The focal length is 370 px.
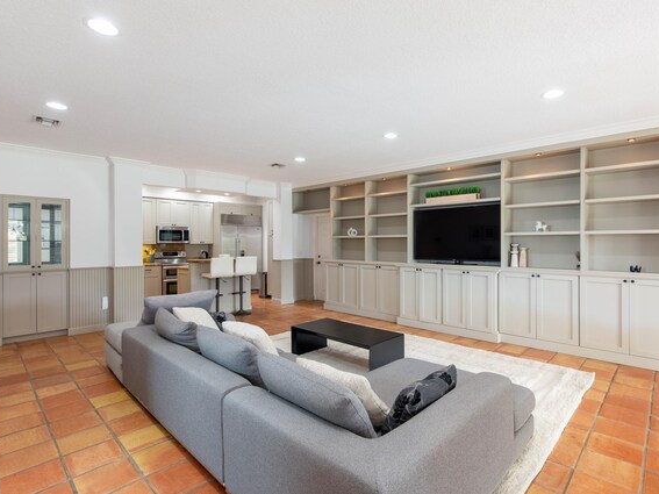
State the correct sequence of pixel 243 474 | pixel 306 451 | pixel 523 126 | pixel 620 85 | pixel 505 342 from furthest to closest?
pixel 505 342
pixel 523 126
pixel 620 85
pixel 243 474
pixel 306 451

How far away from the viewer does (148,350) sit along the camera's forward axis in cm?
267

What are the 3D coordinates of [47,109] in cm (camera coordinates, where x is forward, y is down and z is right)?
(351, -129, -265)

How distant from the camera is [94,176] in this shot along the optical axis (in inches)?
218

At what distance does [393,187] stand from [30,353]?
5.63 metres

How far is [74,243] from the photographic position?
5399mm

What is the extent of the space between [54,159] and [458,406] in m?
6.00

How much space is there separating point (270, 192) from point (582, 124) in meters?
5.49

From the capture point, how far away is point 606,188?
14.3 feet

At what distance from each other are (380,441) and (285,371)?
0.55 metres

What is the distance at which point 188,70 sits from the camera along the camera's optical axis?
269cm

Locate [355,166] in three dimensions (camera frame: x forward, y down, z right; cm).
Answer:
(615, -134, 43)

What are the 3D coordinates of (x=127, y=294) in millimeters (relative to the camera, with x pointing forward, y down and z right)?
(5717, 731, -3102)

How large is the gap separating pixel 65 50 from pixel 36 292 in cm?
396

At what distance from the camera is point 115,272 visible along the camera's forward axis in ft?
18.4

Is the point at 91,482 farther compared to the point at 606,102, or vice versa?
the point at 606,102

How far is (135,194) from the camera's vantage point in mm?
5782

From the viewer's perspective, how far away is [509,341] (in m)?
4.75

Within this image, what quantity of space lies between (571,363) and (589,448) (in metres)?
1.85

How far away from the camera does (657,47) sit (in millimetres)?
2328

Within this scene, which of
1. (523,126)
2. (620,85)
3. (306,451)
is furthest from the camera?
(523,126)

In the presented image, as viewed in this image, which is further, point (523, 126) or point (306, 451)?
point (523, 126)
